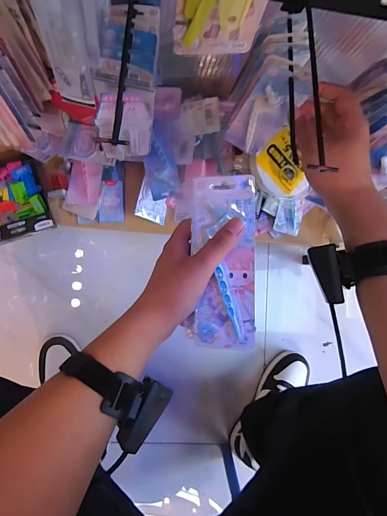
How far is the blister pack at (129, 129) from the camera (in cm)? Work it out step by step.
Endpoints: (126, 90), (126, 160)
Actual size ~ 9.7 cm
Size in pixels = 160 - 90 = 70 px
Focal length ~ 310 px
Depth = focal length * actual size / size in pixels = 310 * 9.7 / 70 = 43.0 cm
